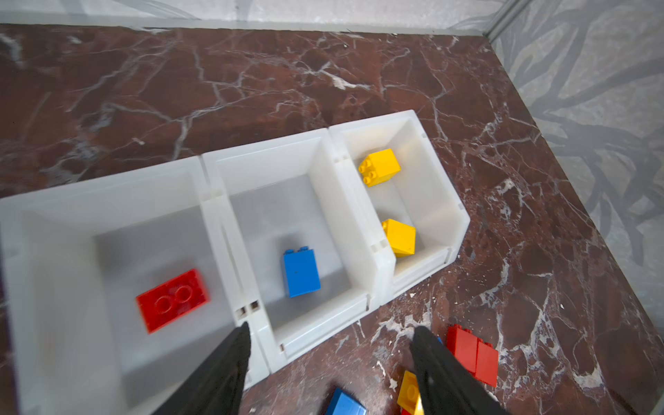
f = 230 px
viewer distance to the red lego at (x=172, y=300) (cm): 20
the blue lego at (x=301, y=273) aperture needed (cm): 3
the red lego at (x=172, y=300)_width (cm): 3
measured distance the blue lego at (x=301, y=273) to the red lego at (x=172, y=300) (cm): 11
